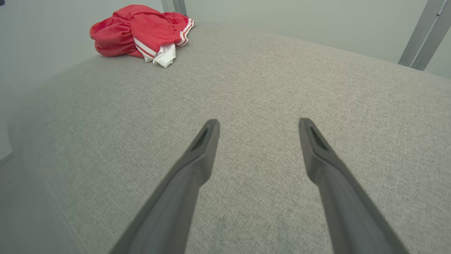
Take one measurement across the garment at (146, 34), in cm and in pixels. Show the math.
Actual size ~ 18.7 cm
Edges: (93, 24), (186, 42)
Size in the image = sqrt((186 - 93)**2 + (42 - 24)**2) = 95 px
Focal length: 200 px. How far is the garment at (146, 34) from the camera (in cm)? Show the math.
Depth = focal length * actual size / size in the image = 200 * 18.7 / 95 = 39.4 cm
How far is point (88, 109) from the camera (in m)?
0.28
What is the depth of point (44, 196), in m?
0.22
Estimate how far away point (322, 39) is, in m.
0.70
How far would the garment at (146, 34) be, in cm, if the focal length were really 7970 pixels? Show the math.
Depth = focal length * actual size / size in the image = 7970 * 18.7 / 95 = 1568.8 cm
